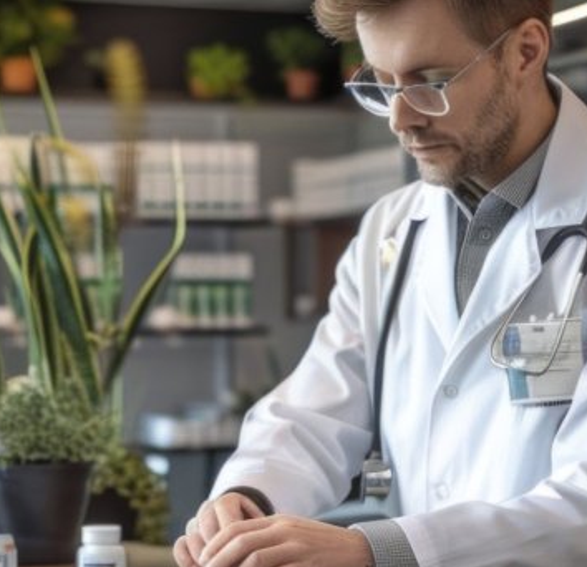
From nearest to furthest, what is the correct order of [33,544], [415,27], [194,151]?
1. [415,27]
2. [33,544]
3. [194,151]

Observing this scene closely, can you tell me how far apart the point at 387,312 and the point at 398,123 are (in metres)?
0.36

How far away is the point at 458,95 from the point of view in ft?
7.72

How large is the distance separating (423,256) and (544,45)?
36 centimetres

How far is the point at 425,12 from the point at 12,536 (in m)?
1.25

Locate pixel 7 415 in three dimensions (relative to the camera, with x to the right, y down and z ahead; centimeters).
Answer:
(-52, 24, 326)

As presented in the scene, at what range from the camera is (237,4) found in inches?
380

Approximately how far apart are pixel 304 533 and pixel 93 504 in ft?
5.48

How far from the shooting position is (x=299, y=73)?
9.60 m

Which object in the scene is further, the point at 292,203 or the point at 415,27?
the point at 292,203

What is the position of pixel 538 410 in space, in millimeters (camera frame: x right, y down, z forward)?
(323, 167, 2316)

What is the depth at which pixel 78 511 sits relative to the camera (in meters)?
3.28

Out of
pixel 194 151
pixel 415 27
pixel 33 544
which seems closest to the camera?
pixel 415 27

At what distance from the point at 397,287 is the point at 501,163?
0.89 feet

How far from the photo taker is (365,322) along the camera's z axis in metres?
2.68

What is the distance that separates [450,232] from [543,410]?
1.16ft

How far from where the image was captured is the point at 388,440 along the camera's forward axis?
2608 mm

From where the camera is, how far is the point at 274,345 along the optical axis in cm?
962

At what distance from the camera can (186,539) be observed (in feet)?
7.02

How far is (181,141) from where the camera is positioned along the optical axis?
9.25m

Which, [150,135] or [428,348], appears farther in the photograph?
[150,135]

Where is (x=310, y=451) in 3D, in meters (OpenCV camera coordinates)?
(0.03, 0.25, 2.63)

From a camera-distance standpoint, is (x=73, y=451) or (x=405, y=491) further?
(x=73, y=451)
